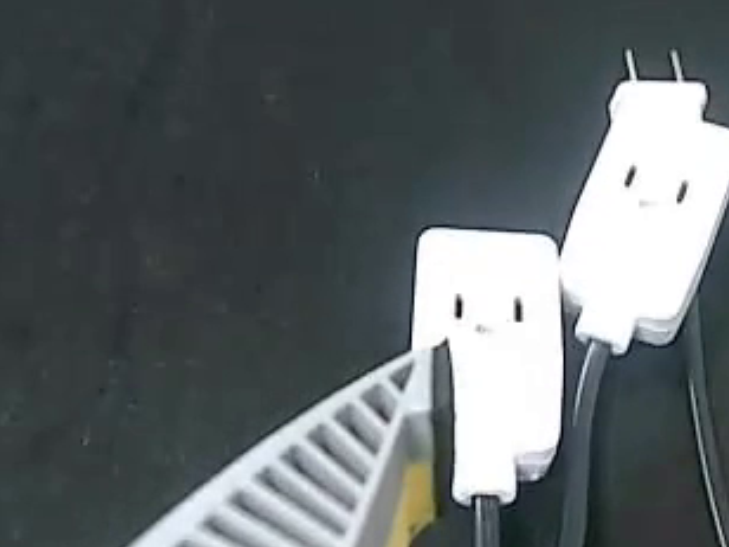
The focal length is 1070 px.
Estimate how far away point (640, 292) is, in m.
0.223
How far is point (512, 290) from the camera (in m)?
0.217
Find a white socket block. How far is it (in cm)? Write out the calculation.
Pixel: (486, 339)
Endpoints: (486, 230), (486, 496)
Size in pixels = 496 - 230 = 266 px
Physical size ~ 5.5 cm
Depth = focal length * physical size / size in pixels = 1070 * 5.5 / 266 = 22.1 cm
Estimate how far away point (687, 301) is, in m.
0.227
